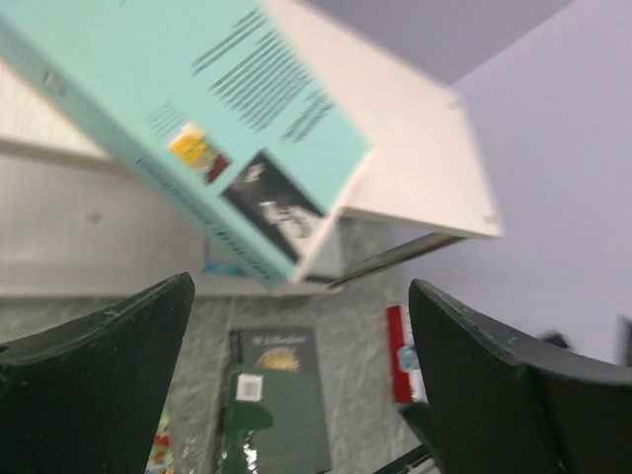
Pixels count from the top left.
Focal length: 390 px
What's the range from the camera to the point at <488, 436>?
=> 0.080 metres
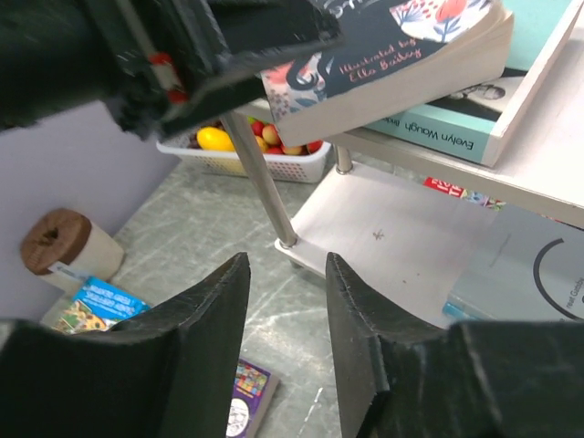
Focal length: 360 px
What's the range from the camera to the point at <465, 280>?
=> 0.399 metres
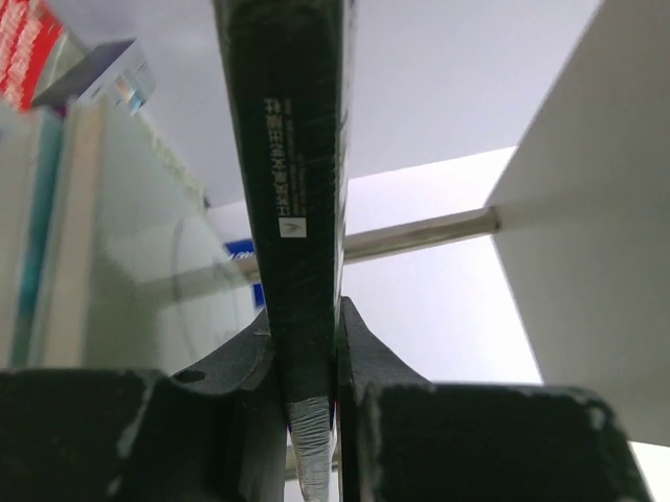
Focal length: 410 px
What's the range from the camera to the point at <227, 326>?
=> 0.255 metres
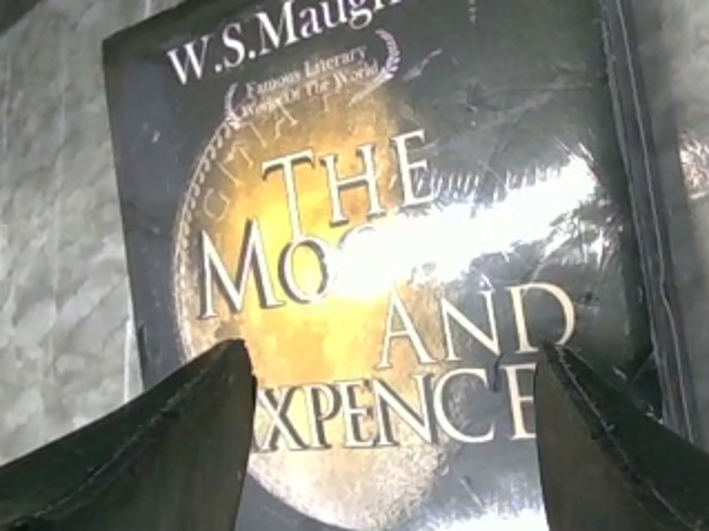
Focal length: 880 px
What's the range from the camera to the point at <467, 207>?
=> 0.184 metres
